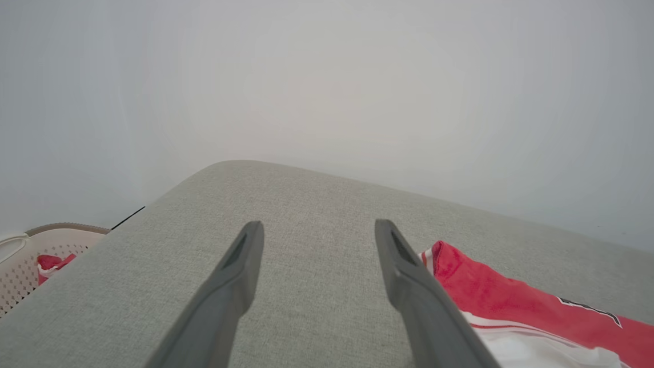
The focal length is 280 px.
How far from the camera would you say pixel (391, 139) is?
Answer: 60.7 cm
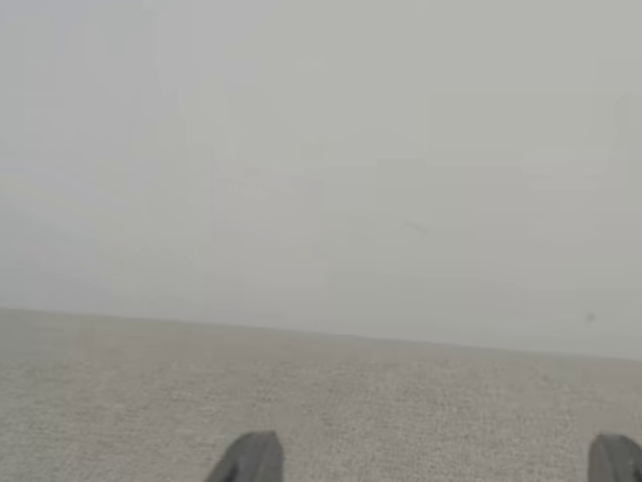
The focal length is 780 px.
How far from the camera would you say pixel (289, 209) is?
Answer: 62.9 cm
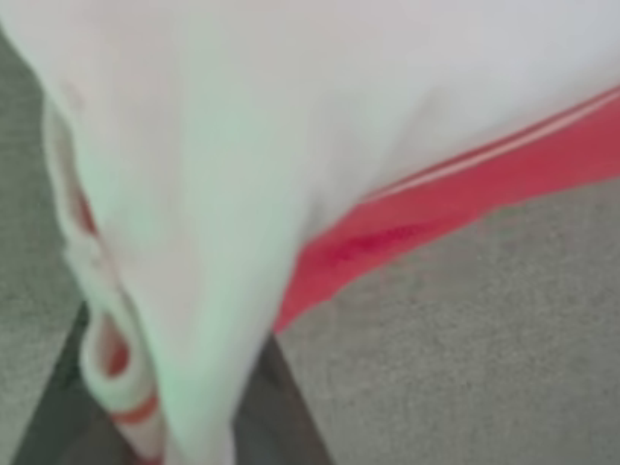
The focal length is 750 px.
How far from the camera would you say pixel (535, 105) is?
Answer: 14.2 cm
